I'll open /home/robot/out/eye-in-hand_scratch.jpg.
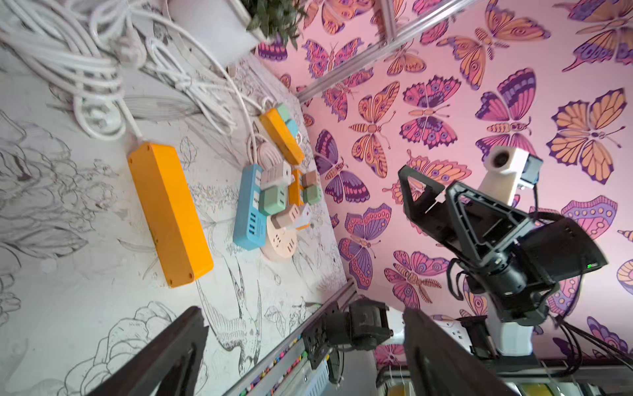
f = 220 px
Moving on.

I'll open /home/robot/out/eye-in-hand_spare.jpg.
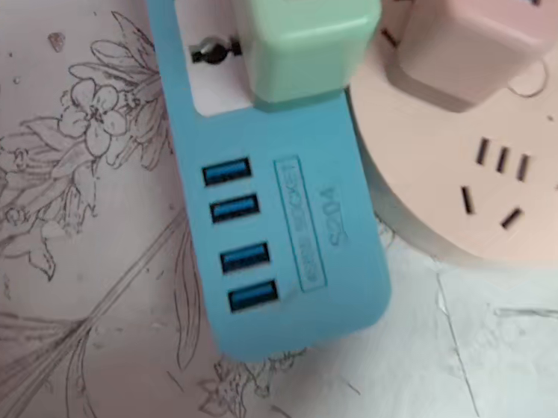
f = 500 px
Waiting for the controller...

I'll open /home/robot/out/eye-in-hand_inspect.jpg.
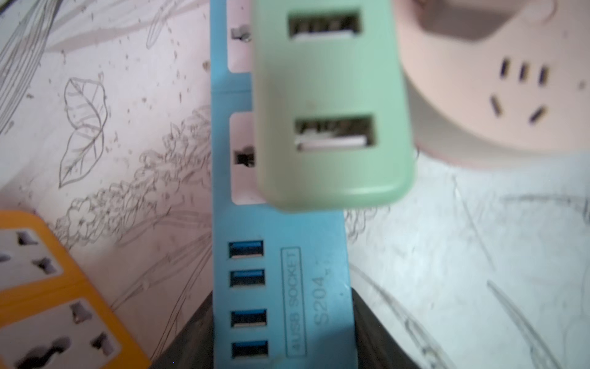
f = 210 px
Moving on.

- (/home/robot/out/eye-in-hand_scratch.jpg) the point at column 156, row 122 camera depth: 314 millimetres
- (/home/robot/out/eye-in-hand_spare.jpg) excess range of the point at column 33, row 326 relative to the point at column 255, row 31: 62 millimetres
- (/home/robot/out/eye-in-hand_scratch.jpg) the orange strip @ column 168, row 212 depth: 251 millimetres
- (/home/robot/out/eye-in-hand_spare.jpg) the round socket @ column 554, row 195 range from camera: 138 millimetres
